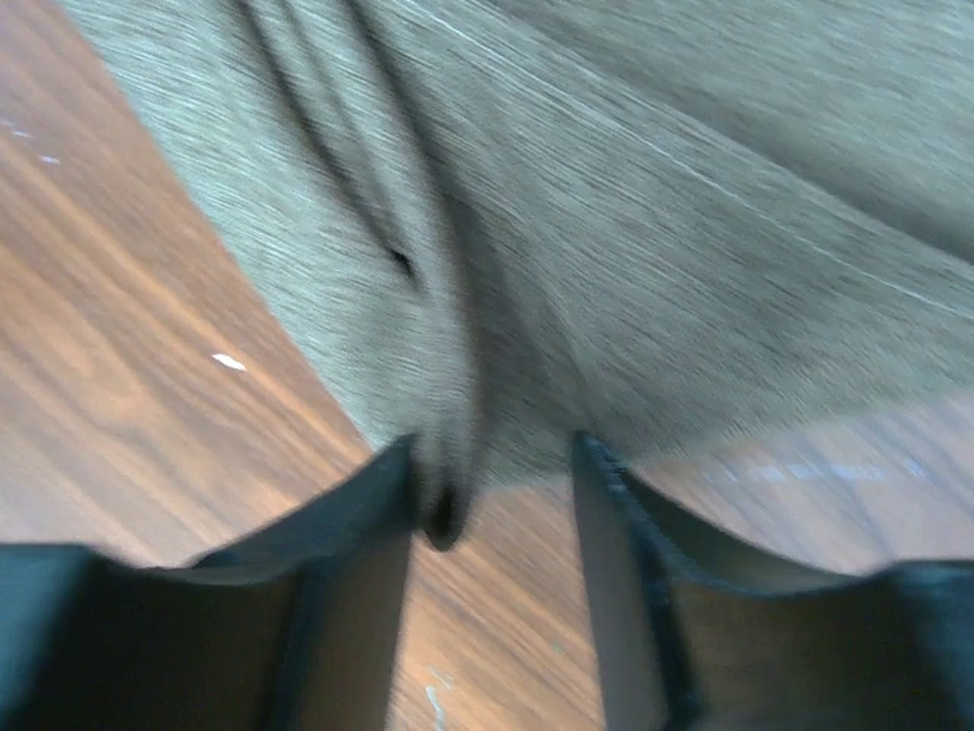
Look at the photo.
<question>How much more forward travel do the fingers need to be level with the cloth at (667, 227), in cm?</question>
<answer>1.2 centimetres</answer>
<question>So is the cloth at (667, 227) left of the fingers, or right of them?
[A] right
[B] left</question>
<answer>[A]</answer>
